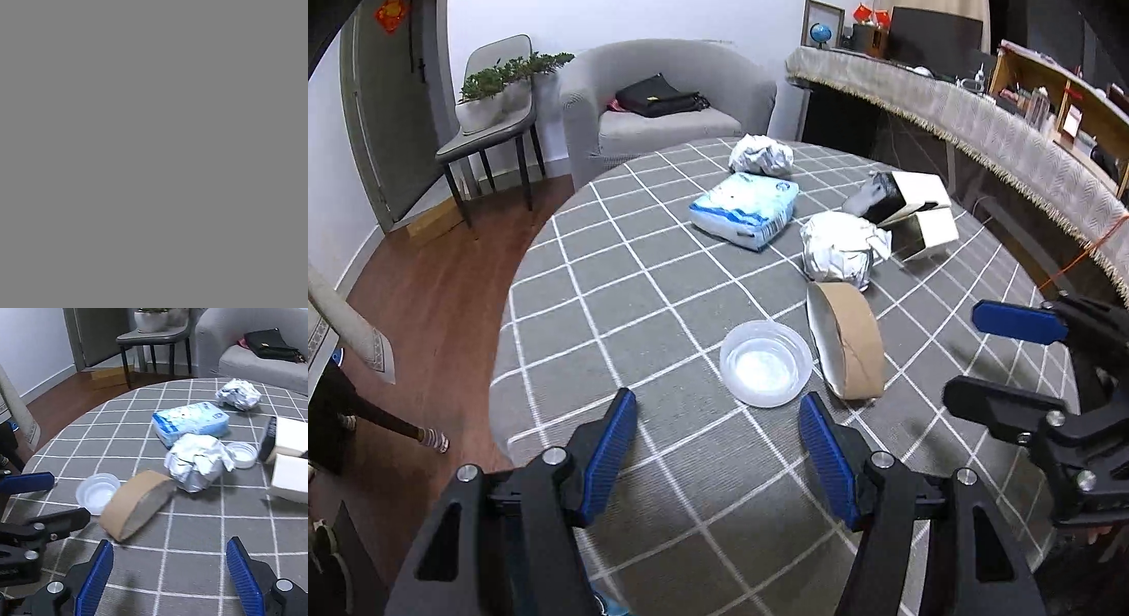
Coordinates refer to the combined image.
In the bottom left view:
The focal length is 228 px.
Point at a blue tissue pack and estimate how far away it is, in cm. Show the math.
Position in the image: (190, 422)
Opposite edges: (155, 431), (227, 415)
Span in the image = sqrt((227 - 155)^2 + (431 - 415)^2) = 74 px
Physical span ≈ 8.1 cm
Distance = focal length * physical span / span in the image = 228 * 8.1 / 74 = 25.0 cm
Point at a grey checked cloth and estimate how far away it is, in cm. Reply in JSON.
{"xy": [300, 547], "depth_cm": 14.8}
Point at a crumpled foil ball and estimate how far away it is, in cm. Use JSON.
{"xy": [198, 462], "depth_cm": 16.6}
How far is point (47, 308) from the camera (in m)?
1.43
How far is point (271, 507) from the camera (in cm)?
17.6
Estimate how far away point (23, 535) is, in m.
0.11
